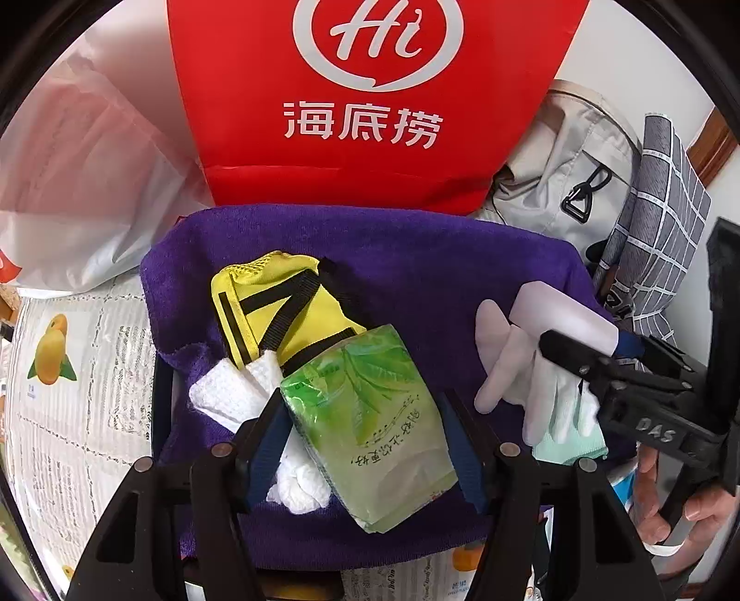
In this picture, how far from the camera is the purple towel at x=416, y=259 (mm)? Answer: Estimated at 204 mm.
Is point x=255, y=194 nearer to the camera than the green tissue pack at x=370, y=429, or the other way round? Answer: The green tissue pack at x=370, y=429 is closer.
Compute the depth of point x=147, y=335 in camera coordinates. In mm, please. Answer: The camera is 158 mm from point x=147, y=335.
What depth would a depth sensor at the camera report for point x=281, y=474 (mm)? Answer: About 121 mm.
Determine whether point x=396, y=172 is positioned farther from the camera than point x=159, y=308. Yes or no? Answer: Yes
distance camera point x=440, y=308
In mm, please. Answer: Its depth is about 197 mm.
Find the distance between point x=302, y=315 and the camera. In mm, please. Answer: Somewhere near 155 mm.
